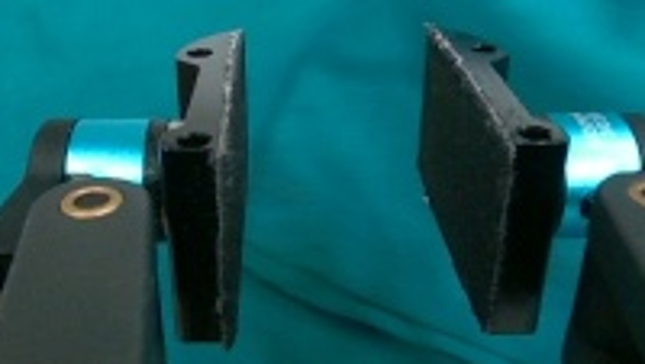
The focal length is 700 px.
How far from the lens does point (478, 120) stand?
93 mm

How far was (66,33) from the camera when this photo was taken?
0.582ft

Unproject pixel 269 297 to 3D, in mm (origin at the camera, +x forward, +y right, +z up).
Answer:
(137, -10, -22)

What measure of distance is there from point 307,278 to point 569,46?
79 mm

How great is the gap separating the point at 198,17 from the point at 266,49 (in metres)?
0.022

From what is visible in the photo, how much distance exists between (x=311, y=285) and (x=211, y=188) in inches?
2.34

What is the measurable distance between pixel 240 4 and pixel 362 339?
9.1cm

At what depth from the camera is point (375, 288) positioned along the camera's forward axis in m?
0.135

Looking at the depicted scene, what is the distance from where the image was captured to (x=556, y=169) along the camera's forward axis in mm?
83

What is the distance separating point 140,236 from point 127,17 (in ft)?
0.407

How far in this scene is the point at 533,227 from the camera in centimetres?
8.7

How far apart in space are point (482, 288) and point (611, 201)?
2.4cm

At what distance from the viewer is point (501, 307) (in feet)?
0.301

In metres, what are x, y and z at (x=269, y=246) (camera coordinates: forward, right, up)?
(0.140, -0.011, -0.013)

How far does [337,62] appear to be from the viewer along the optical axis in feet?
0.541

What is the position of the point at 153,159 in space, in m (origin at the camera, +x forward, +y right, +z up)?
(0.085, -0.021, 0.003)

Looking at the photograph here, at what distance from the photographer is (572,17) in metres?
0.163

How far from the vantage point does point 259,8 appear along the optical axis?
176 mm

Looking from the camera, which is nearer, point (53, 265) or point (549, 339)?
point (53, 265)

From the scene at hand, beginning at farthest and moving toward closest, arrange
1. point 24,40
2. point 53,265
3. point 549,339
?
point 24,40 > point 549,339 > point 53,265

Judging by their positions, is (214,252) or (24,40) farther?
(24,40)

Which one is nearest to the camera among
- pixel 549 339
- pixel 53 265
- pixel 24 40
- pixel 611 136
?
pixel 53 265
